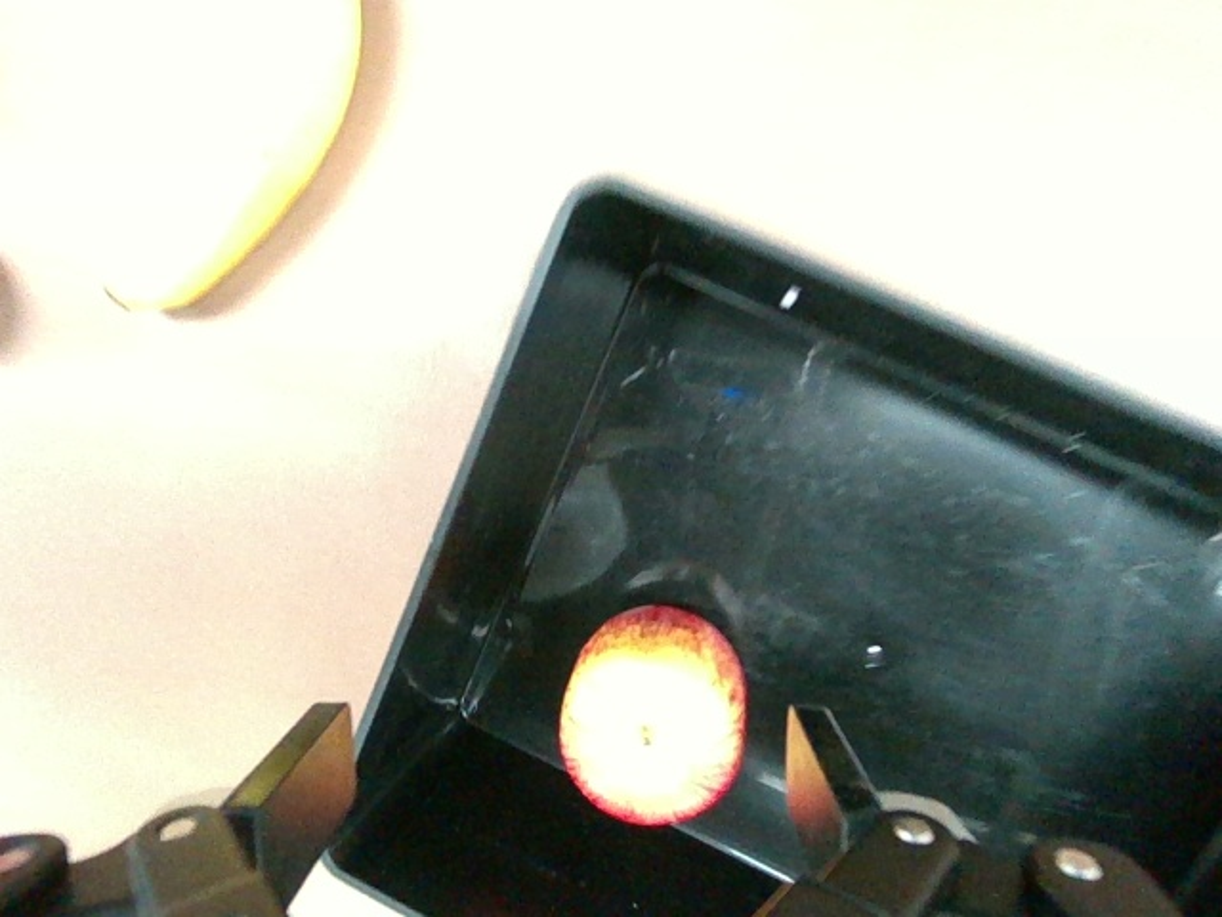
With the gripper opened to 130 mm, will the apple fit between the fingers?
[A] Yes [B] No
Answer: [A] Yes
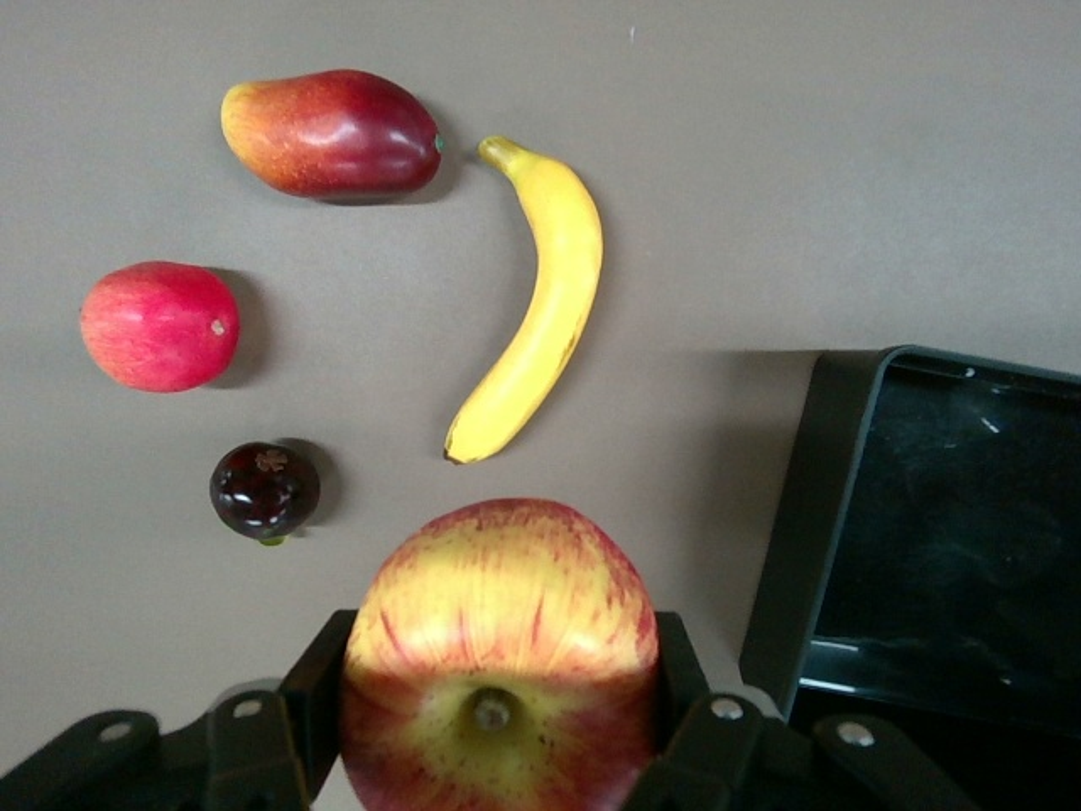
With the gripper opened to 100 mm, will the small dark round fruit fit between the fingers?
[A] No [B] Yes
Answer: [B] Yes
